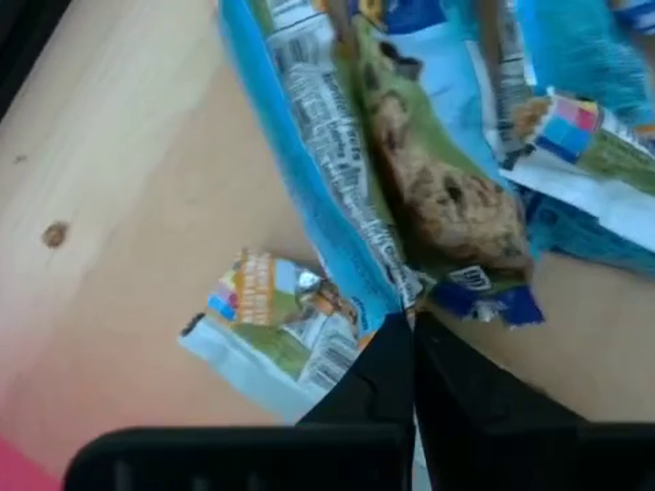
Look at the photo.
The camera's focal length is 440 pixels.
- depth at the green-wrapped bar at pixel (435,177): 10.4 cm
- pixel (633,183) camera depth: 9.8 cm
- pixel (384,396) depth: 6.6 cm
- est. distance the green-wrapped bar at pixel (435,177) to the blue-wrapped bar at pixel (313,137): 3.3 cm
- measured distance pixel (595,353) to pixel (358,111): 9.3 cm
- farthest of pixel (269,214) and pixel (358,111): pixel (269,214)
- viewer distance to the blue-wrapped bar at pixel (313,137): 11.4 cm
